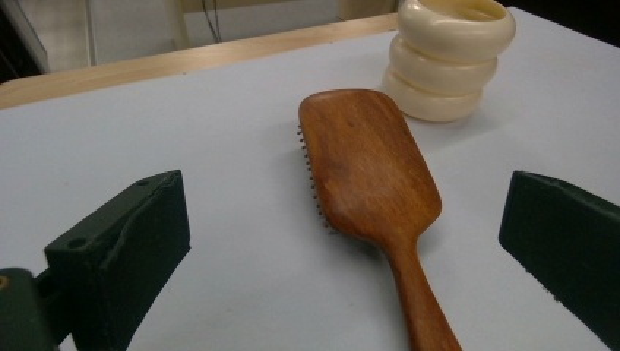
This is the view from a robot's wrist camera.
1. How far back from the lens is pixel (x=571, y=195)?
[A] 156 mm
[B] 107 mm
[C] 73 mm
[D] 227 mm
[C]
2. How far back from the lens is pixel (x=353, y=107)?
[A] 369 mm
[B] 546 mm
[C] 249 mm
[C]
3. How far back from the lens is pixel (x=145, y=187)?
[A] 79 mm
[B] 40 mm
[A]
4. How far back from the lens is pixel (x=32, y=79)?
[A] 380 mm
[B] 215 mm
[A]
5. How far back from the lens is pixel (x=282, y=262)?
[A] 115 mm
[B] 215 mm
[B]
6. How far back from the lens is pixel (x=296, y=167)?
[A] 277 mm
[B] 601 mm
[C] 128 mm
[A]
